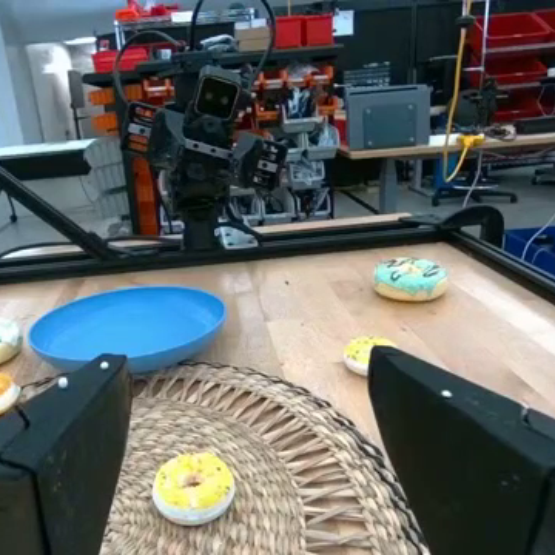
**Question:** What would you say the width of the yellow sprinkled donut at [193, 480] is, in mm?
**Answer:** Best guess: 46 millimetres.

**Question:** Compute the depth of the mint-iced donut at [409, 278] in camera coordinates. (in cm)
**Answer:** The camera is 55.0 centimetres from the mint-iced donut at [409, 278].

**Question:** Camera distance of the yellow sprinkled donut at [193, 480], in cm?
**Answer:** It's about 29.0 centimetres away.

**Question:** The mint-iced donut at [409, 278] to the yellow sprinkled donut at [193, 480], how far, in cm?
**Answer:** I'd say 36.9 centimetres.

